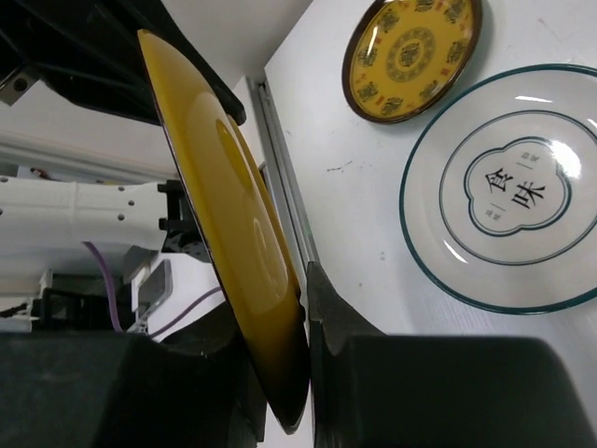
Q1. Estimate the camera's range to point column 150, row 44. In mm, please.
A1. 84 mm

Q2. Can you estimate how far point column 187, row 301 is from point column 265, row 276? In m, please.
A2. 0.638 m

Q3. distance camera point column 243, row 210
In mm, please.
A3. 89 mm

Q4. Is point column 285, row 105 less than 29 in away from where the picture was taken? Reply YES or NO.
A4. YES

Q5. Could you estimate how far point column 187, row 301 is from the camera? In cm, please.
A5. 67.4 cm

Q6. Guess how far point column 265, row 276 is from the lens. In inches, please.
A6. 3.4 in

